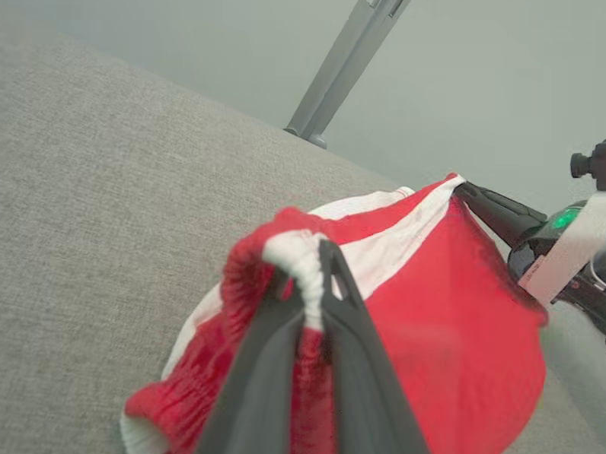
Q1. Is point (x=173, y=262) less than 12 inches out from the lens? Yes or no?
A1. yes

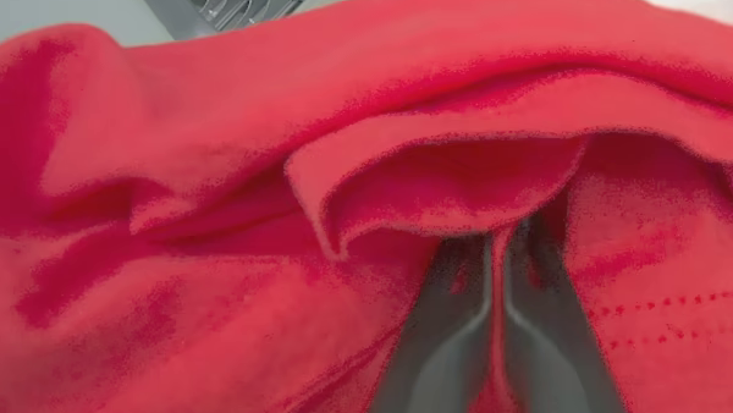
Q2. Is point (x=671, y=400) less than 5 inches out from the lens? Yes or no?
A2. yes

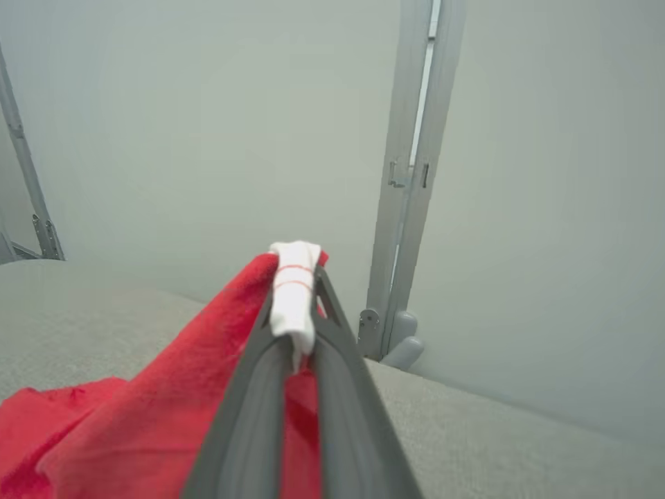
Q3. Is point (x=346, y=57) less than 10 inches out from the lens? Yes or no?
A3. no

